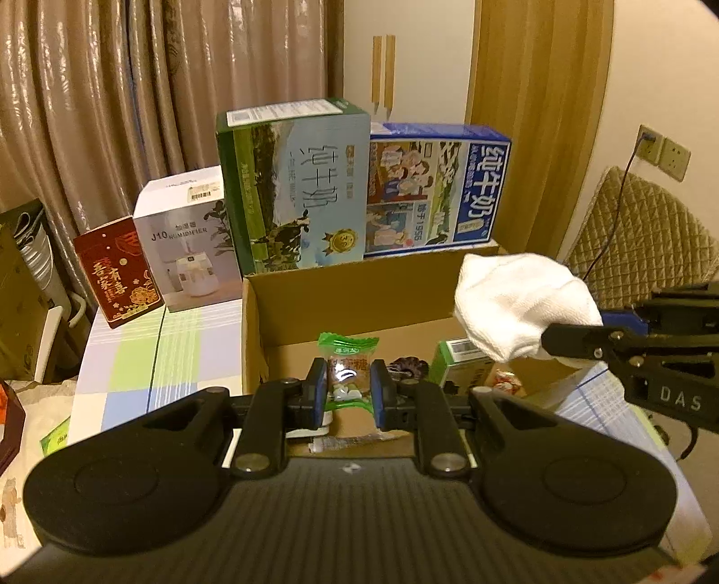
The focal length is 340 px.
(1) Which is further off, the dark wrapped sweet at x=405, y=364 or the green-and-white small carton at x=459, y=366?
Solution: The dark wrapped sweet, I'd say.
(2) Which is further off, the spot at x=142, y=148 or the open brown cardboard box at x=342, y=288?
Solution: The spot at x=142, y=148, I'd say.
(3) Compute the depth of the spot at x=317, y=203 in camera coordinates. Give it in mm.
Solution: I'd estimate 459 millimetres.
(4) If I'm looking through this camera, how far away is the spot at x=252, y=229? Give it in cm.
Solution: That's 44.9 centimetres.
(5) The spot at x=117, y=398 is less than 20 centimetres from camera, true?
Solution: No
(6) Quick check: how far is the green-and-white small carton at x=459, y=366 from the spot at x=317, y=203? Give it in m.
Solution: Around 0.291 metres.
